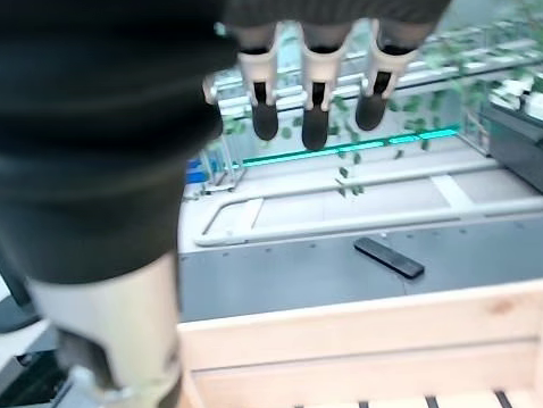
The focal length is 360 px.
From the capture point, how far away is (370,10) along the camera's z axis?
68 millimetres

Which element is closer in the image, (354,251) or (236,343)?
(236,343)

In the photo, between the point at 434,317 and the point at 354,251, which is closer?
the point at 434,317

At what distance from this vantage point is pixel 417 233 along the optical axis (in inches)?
25.59

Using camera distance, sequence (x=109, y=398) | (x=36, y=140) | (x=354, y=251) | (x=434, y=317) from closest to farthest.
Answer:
(x=36, y=140)
(x=109, y=398)
(x=434, y=317)
(x=354, y=251)

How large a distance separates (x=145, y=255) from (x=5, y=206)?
2.3 cm

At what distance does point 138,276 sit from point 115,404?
1.52 inches

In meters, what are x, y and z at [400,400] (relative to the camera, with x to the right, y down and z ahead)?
(0.120, 0.182, 0.322)

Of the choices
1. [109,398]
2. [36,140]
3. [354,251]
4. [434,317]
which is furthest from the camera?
[354,251]

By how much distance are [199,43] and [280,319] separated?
10.92 inches

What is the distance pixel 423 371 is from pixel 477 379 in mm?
49

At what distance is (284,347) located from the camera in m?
0.308

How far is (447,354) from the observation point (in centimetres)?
30.4

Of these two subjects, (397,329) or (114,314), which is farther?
(397,329)

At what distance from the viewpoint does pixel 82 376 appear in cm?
7.9

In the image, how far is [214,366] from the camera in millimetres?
320

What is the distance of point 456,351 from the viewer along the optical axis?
304 mm

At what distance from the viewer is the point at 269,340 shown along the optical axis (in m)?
0.307

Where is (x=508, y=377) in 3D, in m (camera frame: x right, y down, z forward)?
(0.213, 0.156, 0.313)

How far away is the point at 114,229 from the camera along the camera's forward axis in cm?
6.0

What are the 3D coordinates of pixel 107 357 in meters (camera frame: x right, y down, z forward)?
(-0.035, 0.033, 0.075)

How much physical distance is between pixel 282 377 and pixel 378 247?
1.265ft

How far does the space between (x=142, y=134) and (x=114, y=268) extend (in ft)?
0.083
